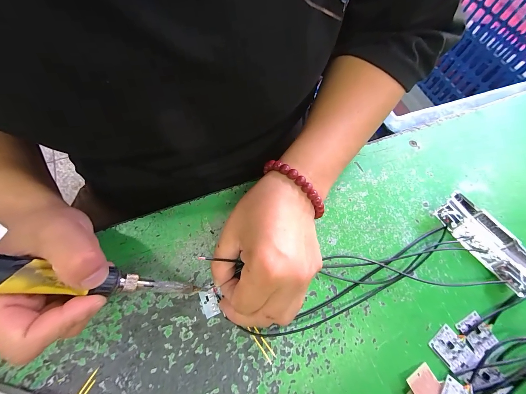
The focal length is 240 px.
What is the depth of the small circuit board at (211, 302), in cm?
20.1
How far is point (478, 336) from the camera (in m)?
0.200
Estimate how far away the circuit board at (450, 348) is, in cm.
19.5
